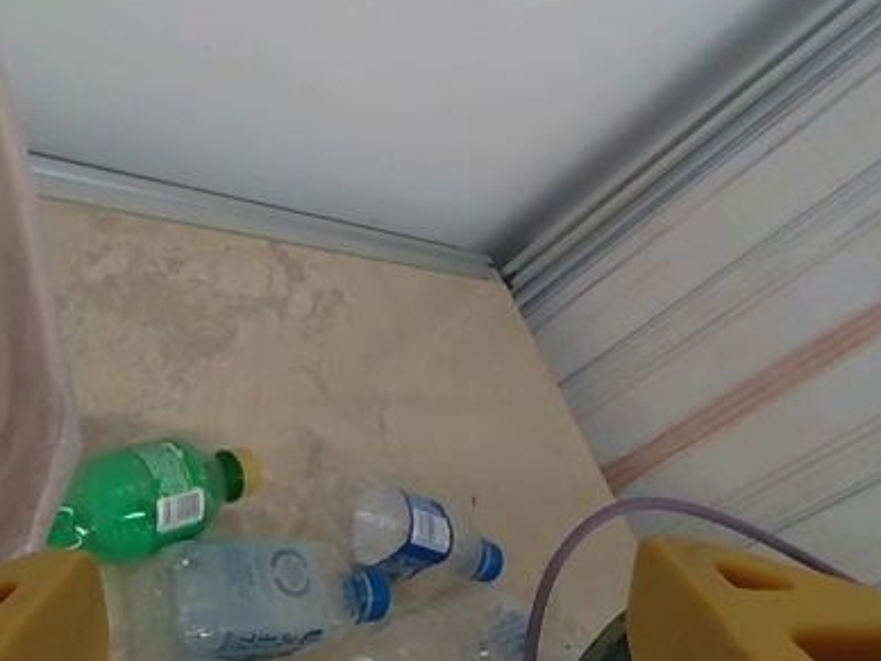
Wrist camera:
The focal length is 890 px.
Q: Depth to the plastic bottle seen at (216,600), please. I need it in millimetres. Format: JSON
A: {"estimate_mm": 457}
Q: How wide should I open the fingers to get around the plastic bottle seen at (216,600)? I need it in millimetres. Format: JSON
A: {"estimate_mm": 58}
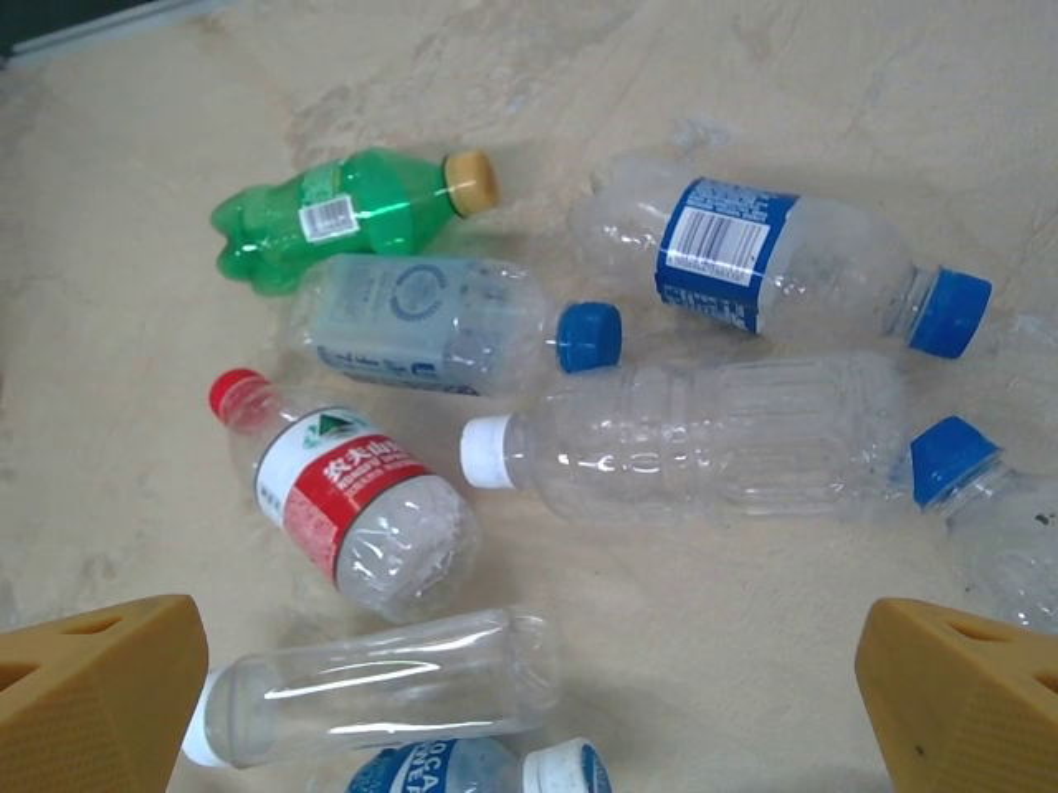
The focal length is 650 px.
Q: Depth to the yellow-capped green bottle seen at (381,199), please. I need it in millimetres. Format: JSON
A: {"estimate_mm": 324}
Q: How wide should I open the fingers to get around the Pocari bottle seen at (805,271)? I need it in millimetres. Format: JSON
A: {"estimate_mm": 54}
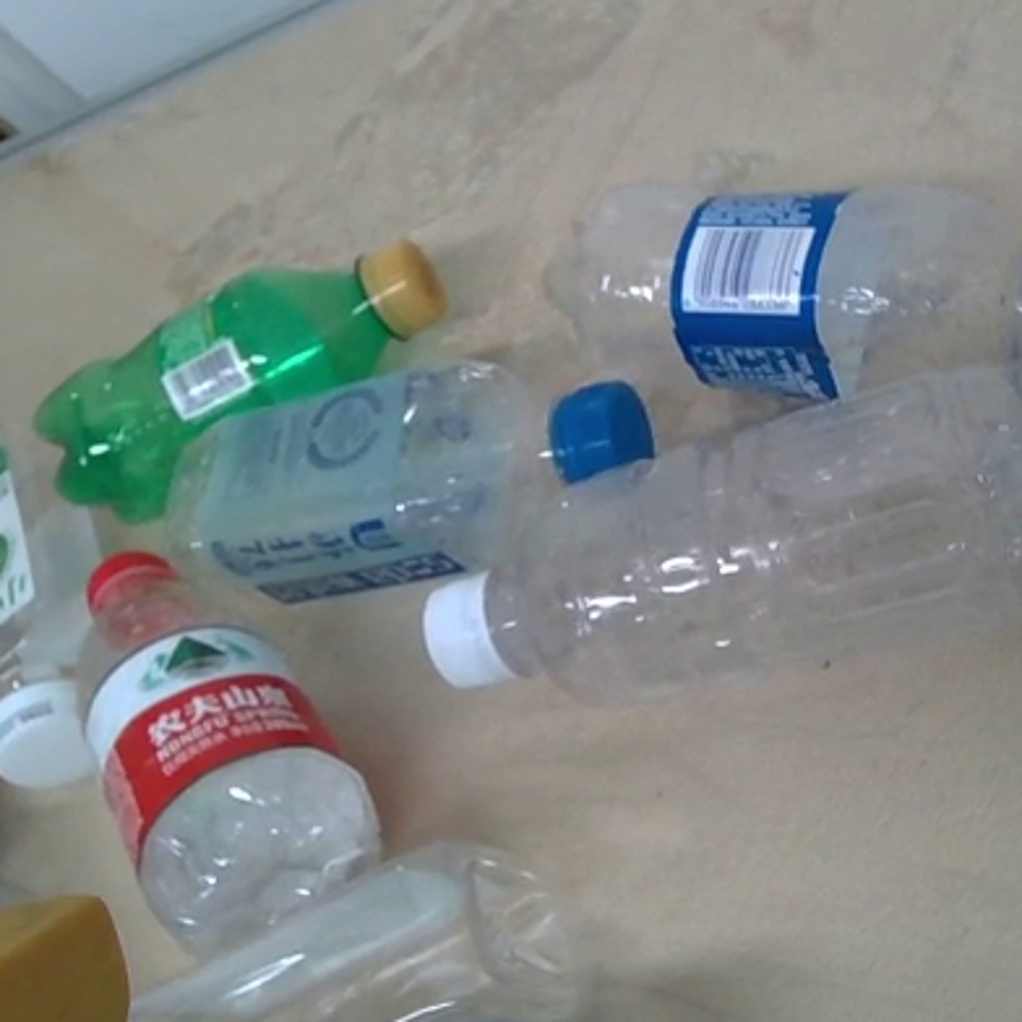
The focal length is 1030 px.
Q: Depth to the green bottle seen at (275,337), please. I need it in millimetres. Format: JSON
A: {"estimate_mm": 351}
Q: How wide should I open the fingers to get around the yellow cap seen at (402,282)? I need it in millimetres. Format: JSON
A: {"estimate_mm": 24}
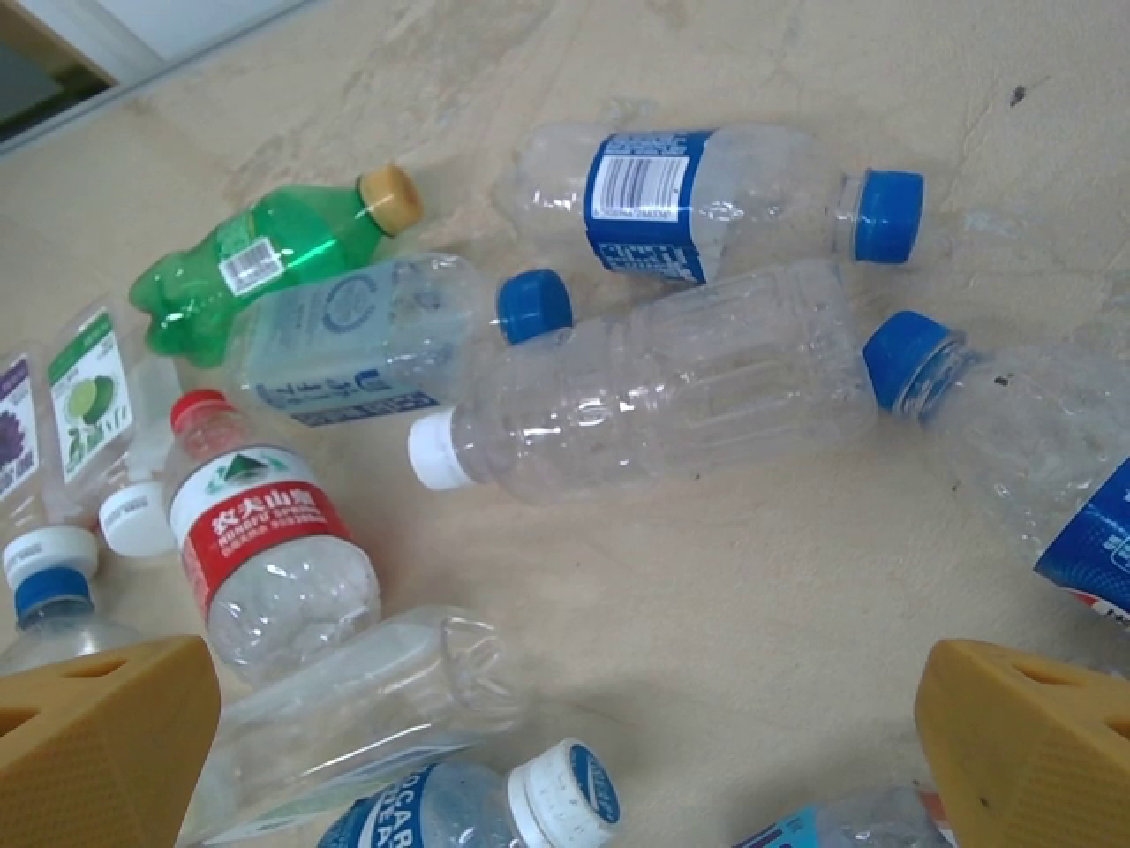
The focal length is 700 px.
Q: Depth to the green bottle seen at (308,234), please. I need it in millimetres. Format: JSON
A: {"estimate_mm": 331}
